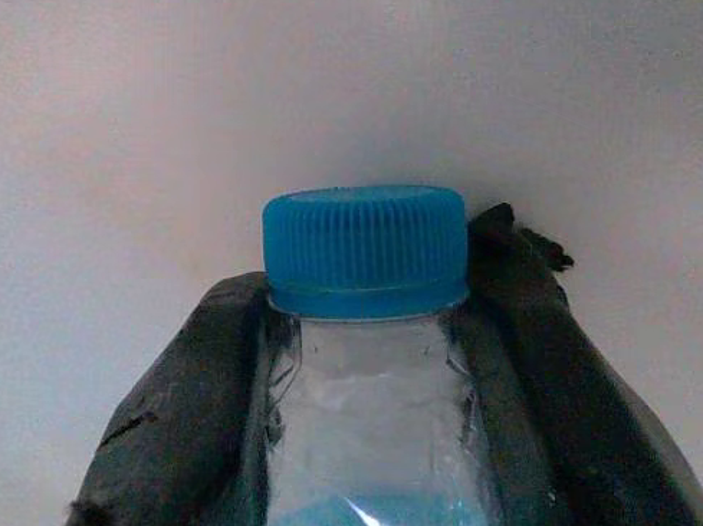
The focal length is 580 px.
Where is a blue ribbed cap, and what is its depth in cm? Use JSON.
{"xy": [365, 252], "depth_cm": 7.5}
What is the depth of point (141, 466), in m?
0.06
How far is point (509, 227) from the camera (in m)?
0.09
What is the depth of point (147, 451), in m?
0.06
